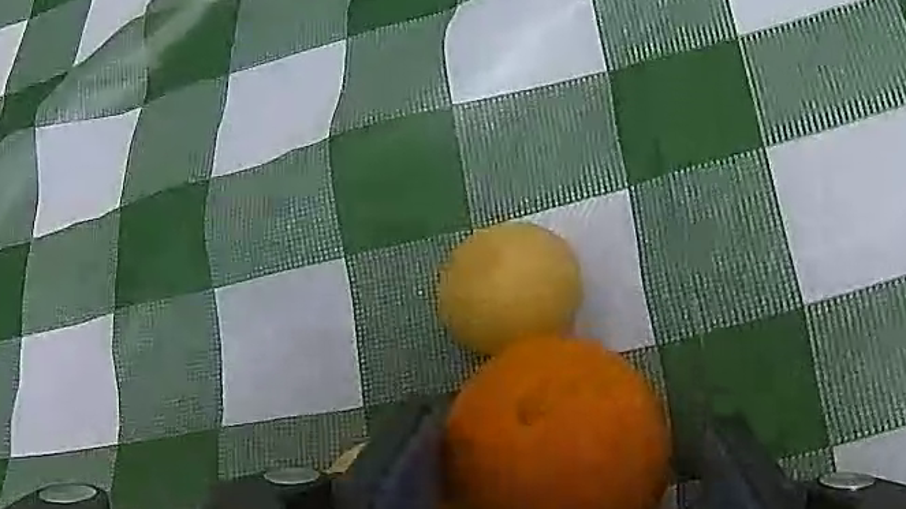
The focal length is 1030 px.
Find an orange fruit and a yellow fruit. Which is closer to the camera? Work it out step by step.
Orange fruit: pixel (554, 434), depth: about 15.5 cm
Yellow fruit: pixel (509, 280), depth: about 18.0 cm
Depths: 15.5 < 18.0
Closer: orange fruit
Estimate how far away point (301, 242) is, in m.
0.216
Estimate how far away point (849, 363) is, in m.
0.170
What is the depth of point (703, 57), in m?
0.205
